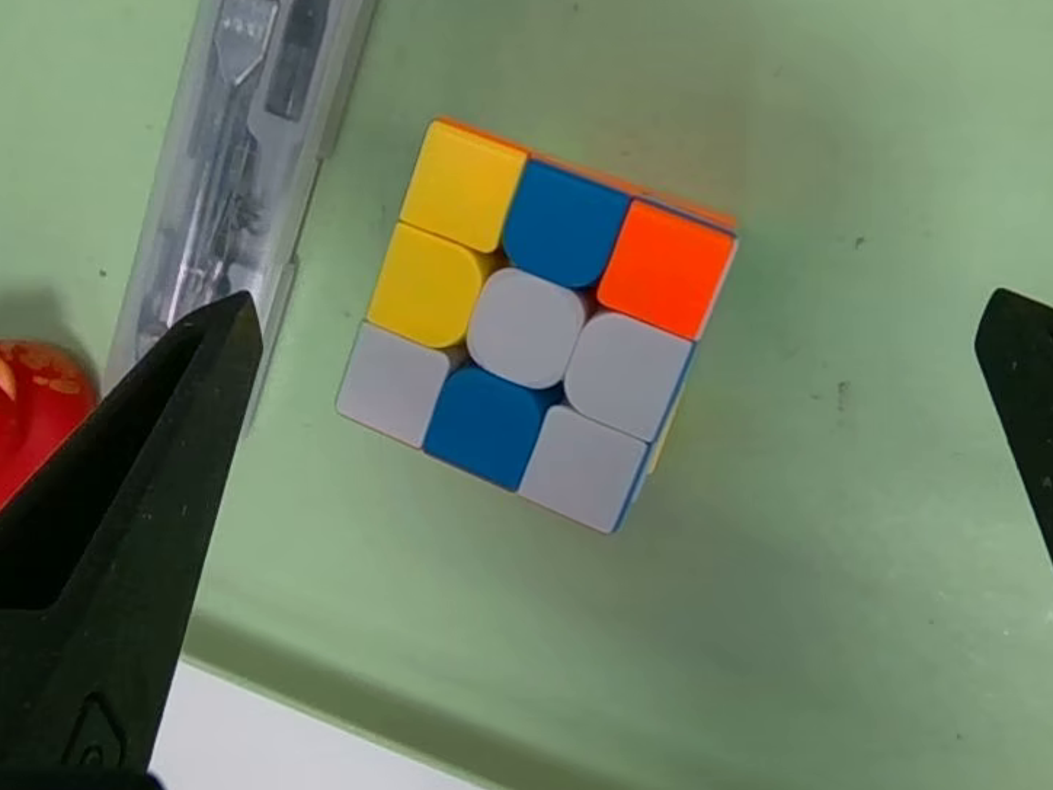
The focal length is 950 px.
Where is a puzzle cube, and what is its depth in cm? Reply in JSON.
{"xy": [556, 266], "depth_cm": 16.2}
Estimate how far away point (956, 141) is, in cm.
19.4
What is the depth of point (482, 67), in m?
0.22
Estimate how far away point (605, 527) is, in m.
0.17
